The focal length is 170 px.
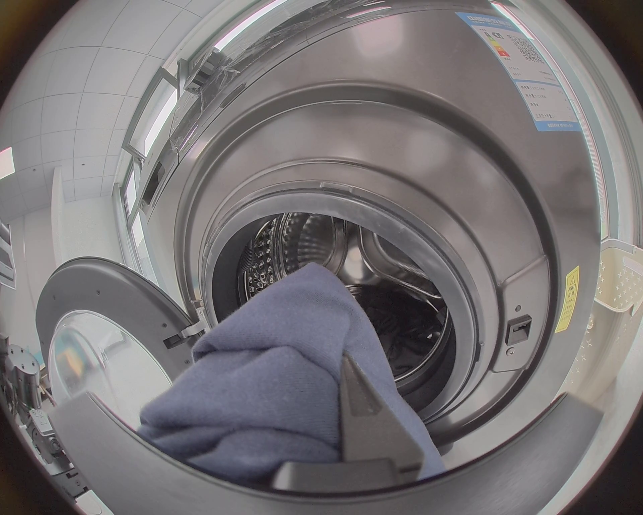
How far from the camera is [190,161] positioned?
15.8 centimetres

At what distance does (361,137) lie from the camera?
98mm

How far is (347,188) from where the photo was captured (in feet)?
0.366

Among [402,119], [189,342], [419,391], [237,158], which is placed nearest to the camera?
[402,119]

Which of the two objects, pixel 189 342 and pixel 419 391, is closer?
pixel 419 391

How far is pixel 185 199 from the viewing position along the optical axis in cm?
18.1

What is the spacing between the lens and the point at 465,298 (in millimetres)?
98

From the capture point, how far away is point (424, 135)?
0.271 ft

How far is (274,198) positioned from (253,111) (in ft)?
0.266

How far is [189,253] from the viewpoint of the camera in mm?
209

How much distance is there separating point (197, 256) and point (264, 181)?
153 millimetres

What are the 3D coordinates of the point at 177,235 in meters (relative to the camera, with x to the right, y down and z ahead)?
(-0.212, -0.032, 0.209)

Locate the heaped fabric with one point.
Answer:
(269,395)

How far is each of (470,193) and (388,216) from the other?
0.055 m

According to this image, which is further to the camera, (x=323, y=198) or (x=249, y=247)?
(x=249, y=247)

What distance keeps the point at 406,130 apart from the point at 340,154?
0.151ft

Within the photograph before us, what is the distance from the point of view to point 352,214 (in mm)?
114

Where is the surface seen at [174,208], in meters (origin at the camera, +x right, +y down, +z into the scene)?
(-0.208, -0.069, 0.194)
